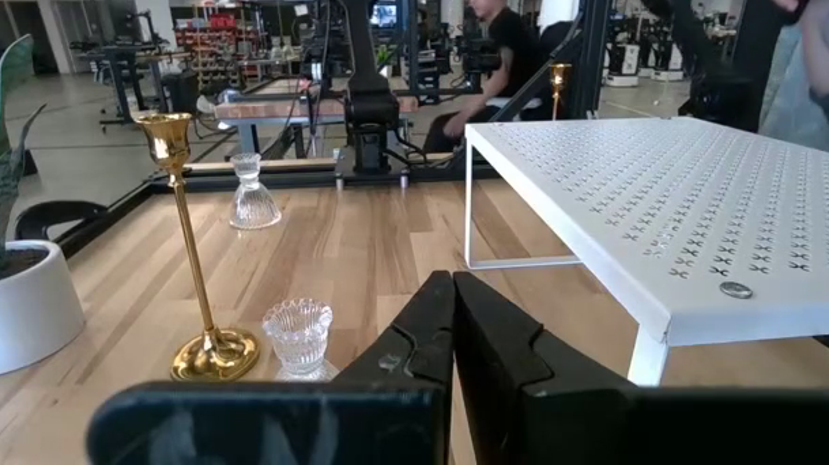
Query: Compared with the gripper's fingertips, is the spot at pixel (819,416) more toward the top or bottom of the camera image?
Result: bottom
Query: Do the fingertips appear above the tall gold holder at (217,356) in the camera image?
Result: yes
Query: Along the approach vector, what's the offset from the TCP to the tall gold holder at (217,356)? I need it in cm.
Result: approximately 18.8 cm
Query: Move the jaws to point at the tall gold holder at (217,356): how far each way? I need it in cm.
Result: left 16.3 cm / down 15.9 cm
